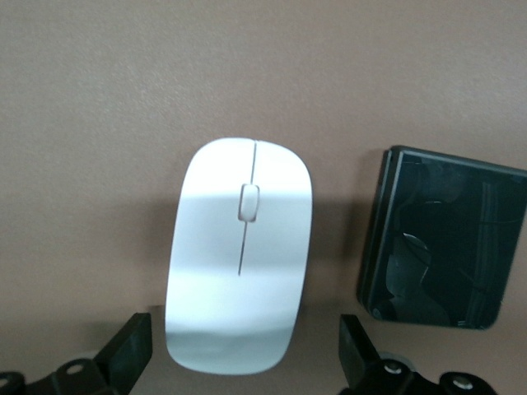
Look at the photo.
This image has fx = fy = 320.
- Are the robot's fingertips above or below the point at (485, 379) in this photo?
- above
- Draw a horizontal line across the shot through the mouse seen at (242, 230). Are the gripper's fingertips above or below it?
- below
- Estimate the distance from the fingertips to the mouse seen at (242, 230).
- 2.2 in
